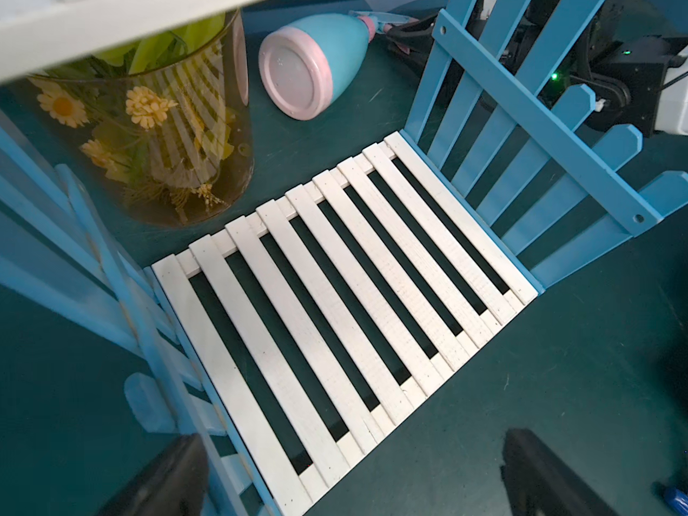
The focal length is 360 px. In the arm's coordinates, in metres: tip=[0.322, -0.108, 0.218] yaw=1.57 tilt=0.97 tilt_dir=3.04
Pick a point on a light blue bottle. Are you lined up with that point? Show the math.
Light blue bottle: pixel (320, 64)
Going straight down, the gripper lands at: (319, 423)
Gap right in the image ≈ -0.014 m
Gap up in the image ≈ 0.274 m
Image right, in the arm's axes = (cos(yaw), sin(yaw)) = (cos(1.57), sin(1.57)) = (0.001, 1.000)
Image up, in the arm's axes = (-sin(yaw), cos(yaw)) = (-1.000, 0.001)
Move = gap right * image right + gap up * image up = -0.014 * (0.001, 1.000) + 0.274 * (-1.000, 0.001) = (-0.274, -0.014) m
Goal = tip + move = (0.322, -0.108) + (-0.274, -0.014) = (0.048, -0.122) m
Distance to move = sqrt((-0.274)^2 + (-0.014)^2) = 0.274 m
Lined up (within 0.02 m)? 0.274 >= 0.02, so no
